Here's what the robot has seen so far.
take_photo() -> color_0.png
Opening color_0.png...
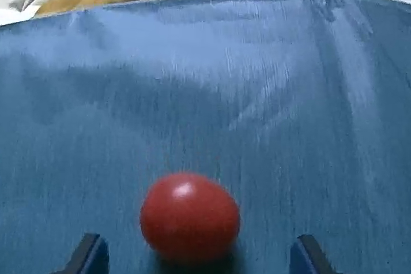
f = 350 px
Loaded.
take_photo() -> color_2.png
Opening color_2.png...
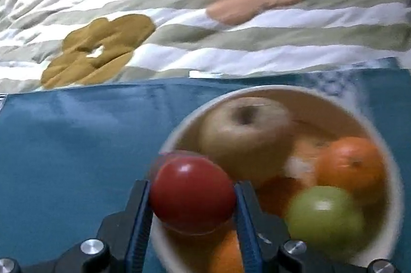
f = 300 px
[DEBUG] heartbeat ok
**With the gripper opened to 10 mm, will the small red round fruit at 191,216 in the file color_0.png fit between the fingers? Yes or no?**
no

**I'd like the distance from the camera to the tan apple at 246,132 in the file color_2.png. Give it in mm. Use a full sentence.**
In camera coordinates, the tan apple at 246,132 in the file color_2.png has a depth of 208 mm.

